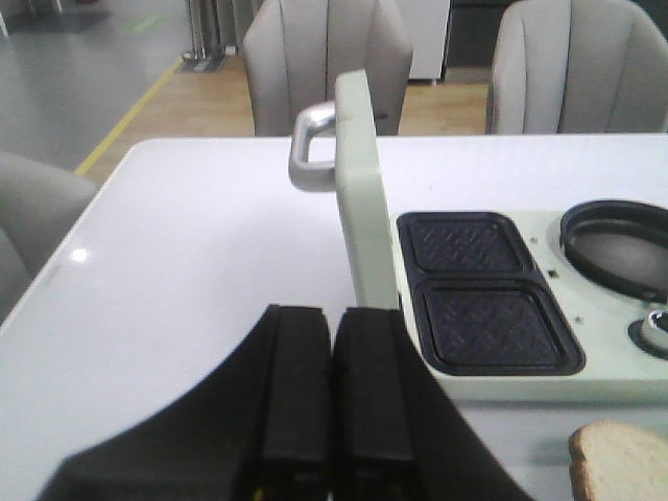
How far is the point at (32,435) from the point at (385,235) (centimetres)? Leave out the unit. 36.1
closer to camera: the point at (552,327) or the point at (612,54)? point at (552,327)
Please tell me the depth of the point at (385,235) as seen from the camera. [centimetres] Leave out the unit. 33.5
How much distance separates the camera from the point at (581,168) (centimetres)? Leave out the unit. 84.5
